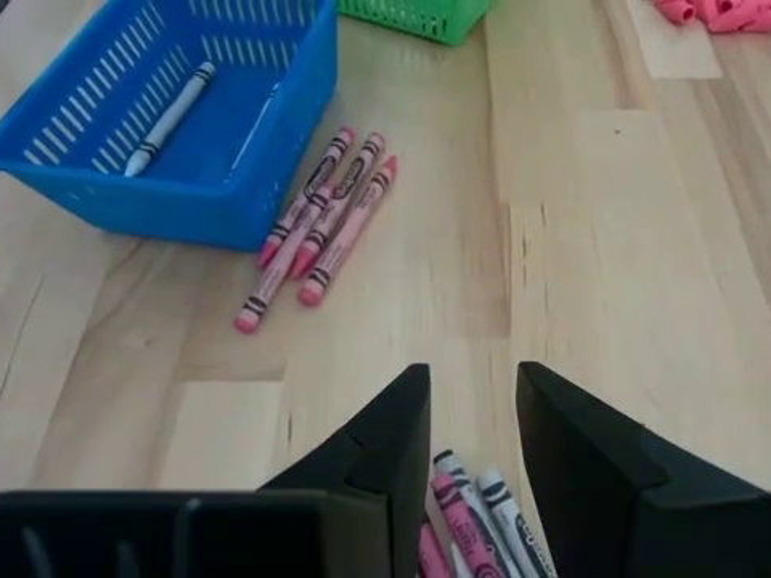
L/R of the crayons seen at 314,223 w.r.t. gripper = Left
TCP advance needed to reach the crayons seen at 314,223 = 14 cm
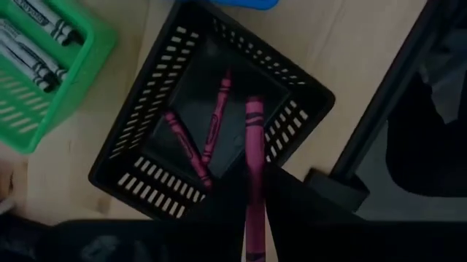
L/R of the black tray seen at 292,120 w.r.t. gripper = Right
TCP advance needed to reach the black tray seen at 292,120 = 7 cm
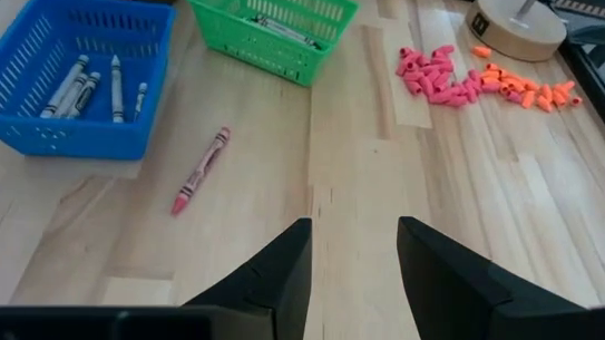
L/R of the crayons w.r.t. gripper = Left
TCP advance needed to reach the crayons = 18 cm
